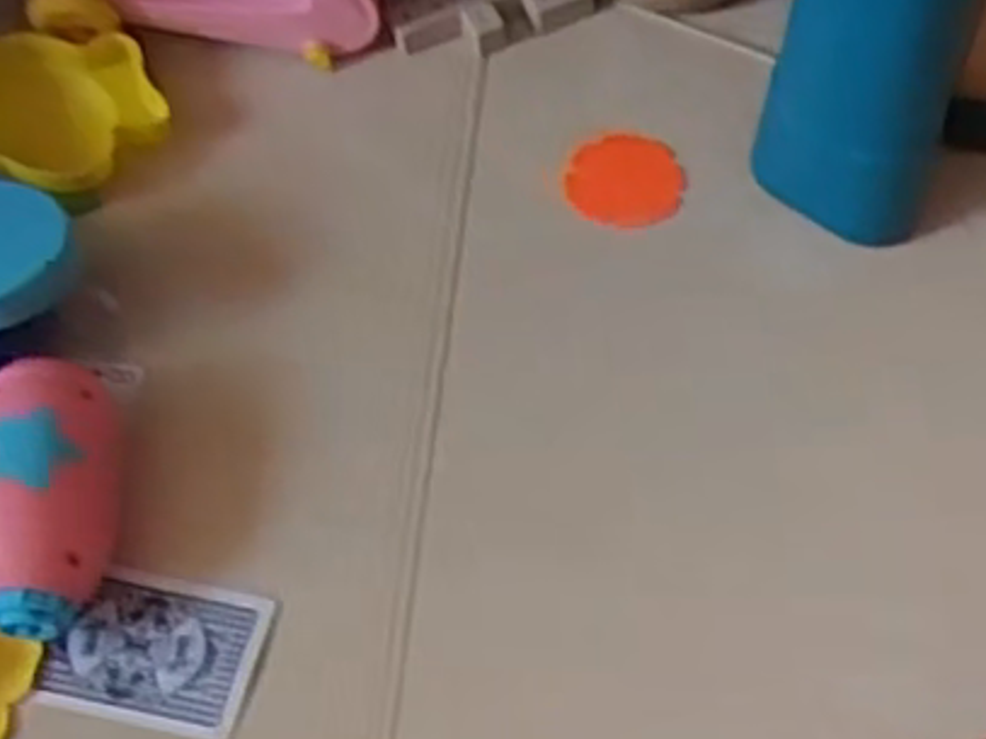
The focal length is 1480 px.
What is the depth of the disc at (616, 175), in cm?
62.8
